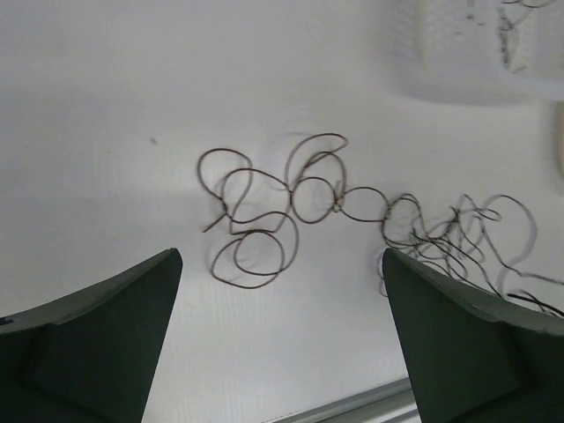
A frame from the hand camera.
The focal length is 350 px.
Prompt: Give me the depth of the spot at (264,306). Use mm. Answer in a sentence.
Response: The depth of the spot at (264,306) is 324 mm.

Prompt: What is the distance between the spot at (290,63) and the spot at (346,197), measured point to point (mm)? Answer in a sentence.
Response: In the real scene, the spot at (290,63) and the spot at (346,197) are separated by 136 mm, point to point.

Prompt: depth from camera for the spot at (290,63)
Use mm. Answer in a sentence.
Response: The spot at (290,63) sits 305 mm from the camera.

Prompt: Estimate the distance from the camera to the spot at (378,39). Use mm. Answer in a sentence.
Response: The distance from the camera to the spot at (378,39) is 339 mm.

